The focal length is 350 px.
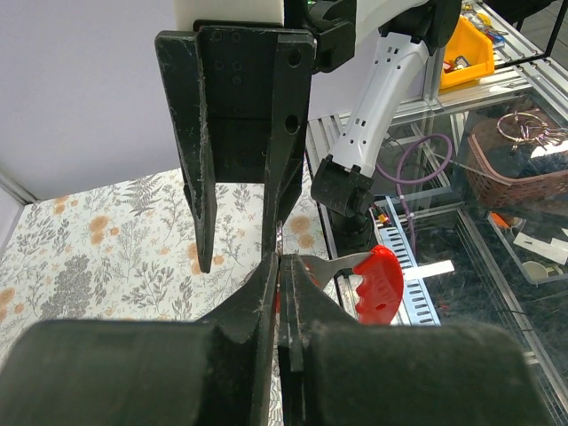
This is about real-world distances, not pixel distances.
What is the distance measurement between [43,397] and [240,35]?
182 millimetres

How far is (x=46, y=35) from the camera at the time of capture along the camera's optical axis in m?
0.608

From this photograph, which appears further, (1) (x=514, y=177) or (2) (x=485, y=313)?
(1) (x=514, y=177)

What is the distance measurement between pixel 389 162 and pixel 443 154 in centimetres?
10.5

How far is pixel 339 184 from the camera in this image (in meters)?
0.497

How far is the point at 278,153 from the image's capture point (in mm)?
185

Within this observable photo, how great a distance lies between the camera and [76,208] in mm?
800

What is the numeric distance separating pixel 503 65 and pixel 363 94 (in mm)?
544

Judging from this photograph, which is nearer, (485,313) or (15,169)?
(485,313)

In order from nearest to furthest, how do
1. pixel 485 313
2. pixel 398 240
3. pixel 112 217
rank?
pixel 485 313
pixel 398 240
pixel 112 217

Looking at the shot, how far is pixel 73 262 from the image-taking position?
0.700 m

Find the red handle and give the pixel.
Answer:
(380,284)

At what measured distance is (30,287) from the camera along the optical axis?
68.4 cm

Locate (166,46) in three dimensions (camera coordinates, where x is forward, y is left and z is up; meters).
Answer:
(0.167, 0.058, 0.084)

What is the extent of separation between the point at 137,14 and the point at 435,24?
1.629 feet

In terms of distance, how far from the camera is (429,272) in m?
0.540

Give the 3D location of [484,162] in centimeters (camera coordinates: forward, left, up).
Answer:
(64.1, -37.1, 10.3)

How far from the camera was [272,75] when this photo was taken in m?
0.190
